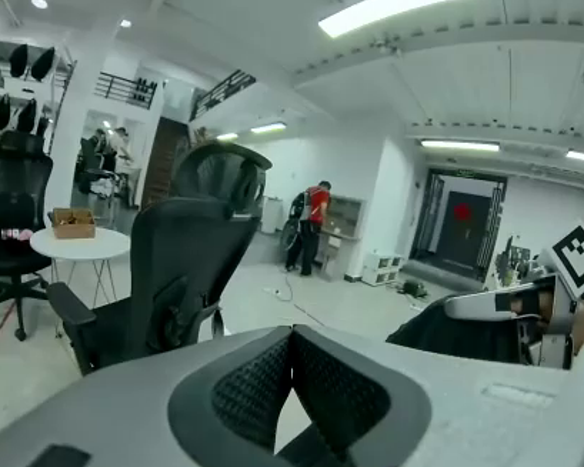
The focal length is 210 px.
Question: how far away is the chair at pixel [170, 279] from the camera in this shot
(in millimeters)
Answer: The chair at pixel [170, 279] sits about 528 millimeters away.

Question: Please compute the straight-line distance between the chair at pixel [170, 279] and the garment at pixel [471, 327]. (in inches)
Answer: Close to 24.4 inches.

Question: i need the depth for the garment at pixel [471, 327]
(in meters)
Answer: 0.192 meters, roughly.

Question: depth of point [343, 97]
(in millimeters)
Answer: Depth: 3059 millimeters.

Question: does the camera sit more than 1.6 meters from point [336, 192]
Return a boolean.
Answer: True

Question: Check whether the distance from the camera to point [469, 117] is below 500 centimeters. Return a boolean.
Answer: True

